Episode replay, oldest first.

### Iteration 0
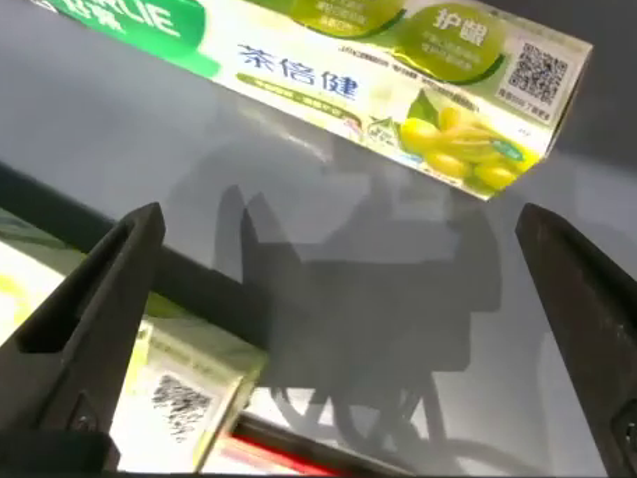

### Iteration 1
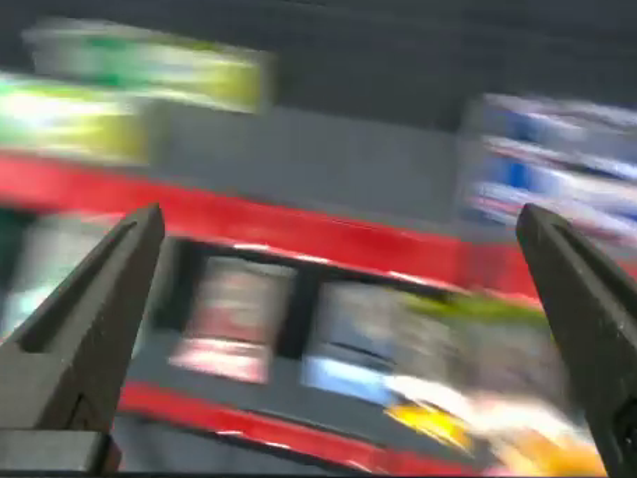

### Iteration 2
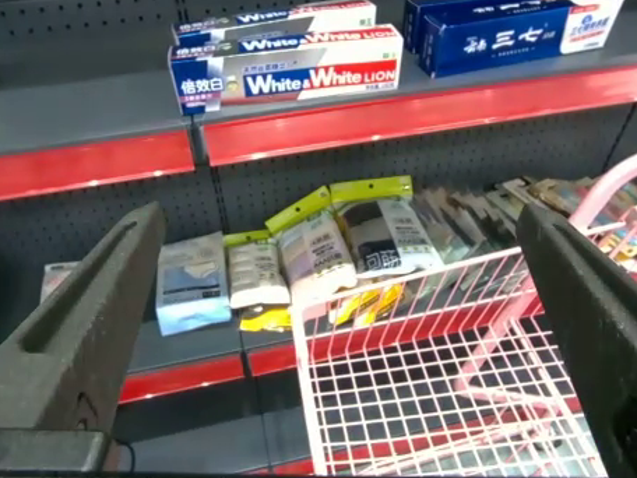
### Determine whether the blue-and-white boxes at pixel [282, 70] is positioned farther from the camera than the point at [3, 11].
no

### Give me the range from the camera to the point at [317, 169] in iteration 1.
15.0 in

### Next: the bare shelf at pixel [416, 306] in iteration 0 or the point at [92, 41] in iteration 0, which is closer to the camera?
the bare shelf at pixel [416, 306] in iteration 0

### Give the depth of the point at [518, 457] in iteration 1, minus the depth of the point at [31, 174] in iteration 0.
17.3 in

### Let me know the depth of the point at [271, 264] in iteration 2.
33.2 in

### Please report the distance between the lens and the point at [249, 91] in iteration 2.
17.6 in

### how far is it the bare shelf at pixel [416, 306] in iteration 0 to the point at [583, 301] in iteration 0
3.2 in

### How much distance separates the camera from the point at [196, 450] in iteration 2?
42.3 in

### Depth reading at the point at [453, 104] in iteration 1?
19.3 in

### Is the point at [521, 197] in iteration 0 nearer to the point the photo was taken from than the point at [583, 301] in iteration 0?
no

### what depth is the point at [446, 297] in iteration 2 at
31.8 in

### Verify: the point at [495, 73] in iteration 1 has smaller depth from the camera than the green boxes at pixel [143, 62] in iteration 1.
no

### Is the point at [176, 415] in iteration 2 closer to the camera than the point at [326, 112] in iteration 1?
no

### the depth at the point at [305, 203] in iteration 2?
35.0 in

